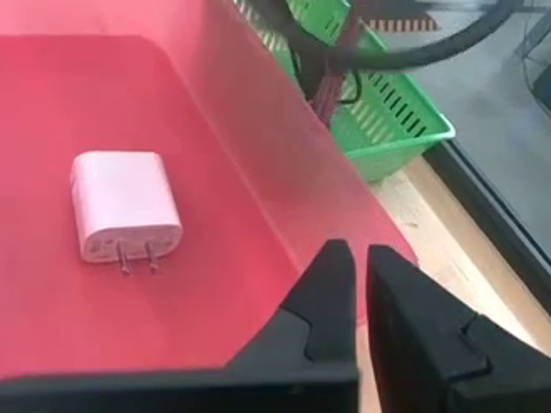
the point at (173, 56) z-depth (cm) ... 36.1
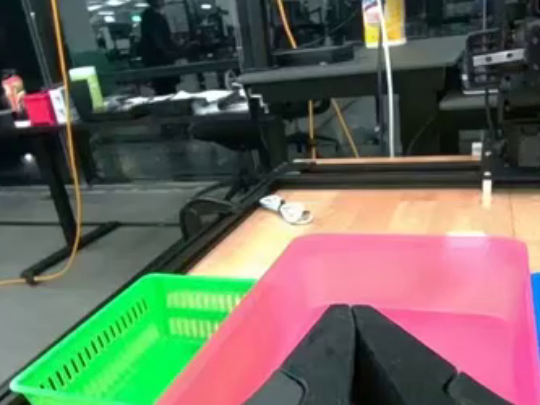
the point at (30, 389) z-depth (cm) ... 30.6
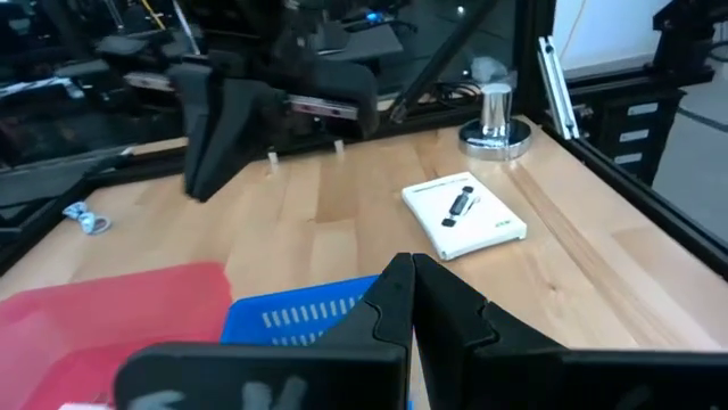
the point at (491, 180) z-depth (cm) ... 45.1
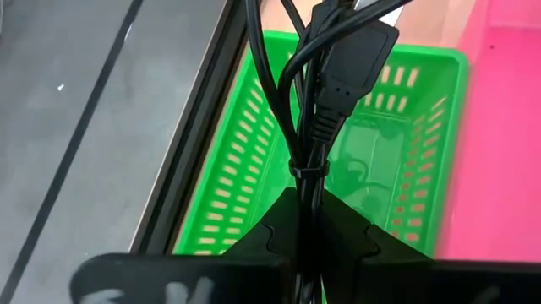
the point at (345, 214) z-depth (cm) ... 8.1
